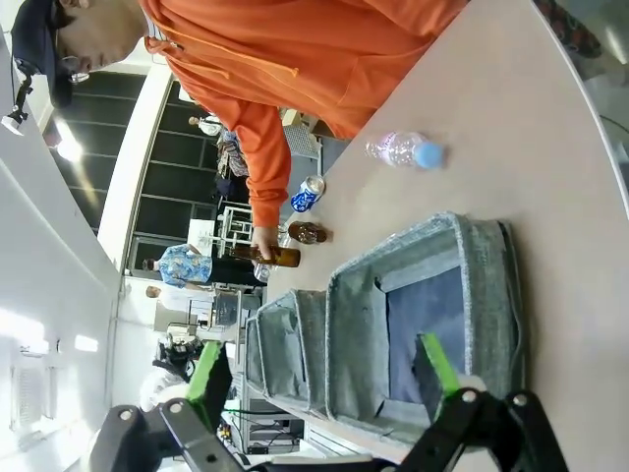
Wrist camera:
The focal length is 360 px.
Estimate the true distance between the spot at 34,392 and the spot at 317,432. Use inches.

About 112.8 inches.

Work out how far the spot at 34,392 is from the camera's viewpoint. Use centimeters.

About 220.9 centimeters.

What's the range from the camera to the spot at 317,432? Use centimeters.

About 101.0 centimeters.

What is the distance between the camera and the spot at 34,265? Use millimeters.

About 2389 millimeters.

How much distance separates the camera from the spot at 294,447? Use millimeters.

About 2253 millimeters.

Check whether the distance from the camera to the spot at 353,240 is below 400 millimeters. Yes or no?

No.

